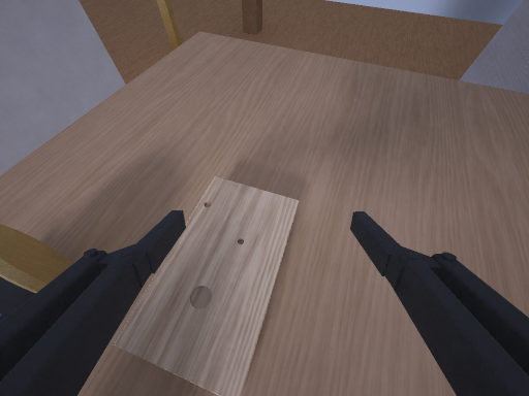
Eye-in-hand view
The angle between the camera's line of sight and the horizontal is 58 degrees.
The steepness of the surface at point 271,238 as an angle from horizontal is 0 degrees.
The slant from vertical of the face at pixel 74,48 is 0 degrees.
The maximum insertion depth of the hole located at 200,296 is 0.5cm.
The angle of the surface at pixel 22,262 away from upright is 0 degrees.
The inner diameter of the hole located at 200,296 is 1.5cm.
